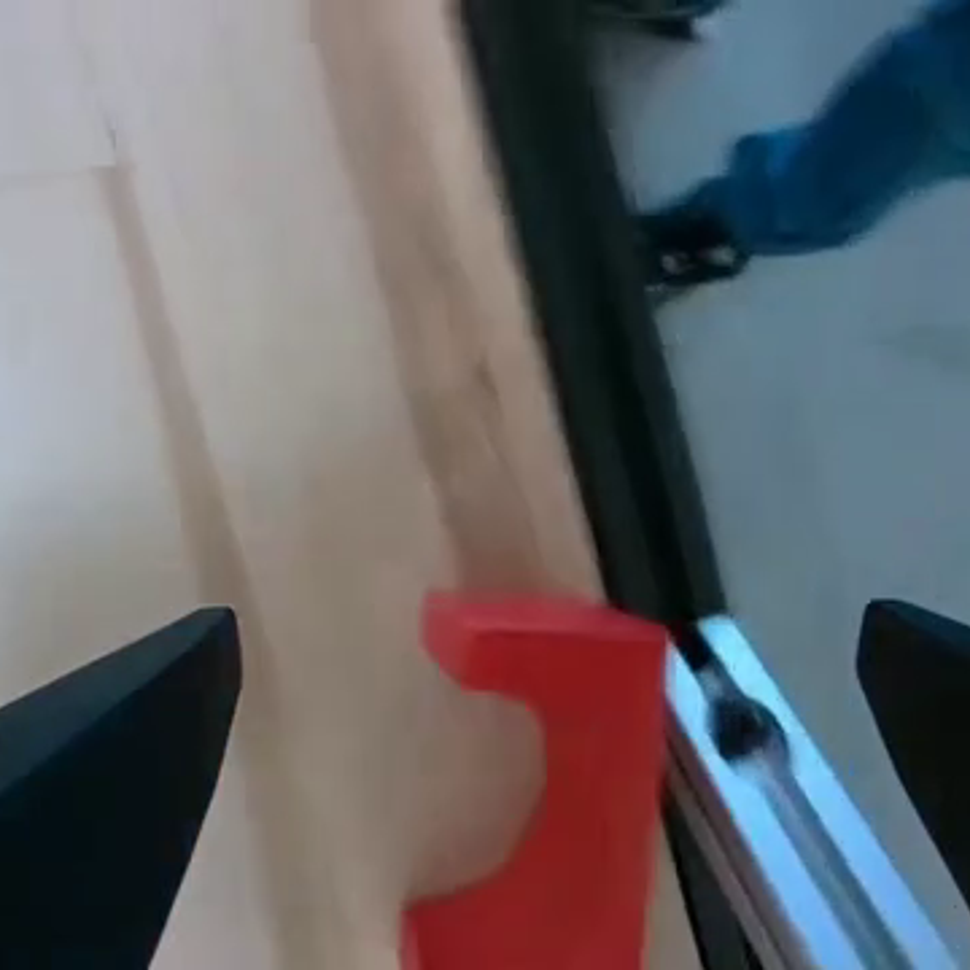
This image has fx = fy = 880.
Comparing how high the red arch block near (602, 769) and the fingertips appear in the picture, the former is lower.
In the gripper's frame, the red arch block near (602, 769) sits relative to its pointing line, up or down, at 3.6 centimeters down.
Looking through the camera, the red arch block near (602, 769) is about 14.3 centimeters away.
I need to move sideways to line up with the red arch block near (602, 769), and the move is 1.2 centimeters to the right.
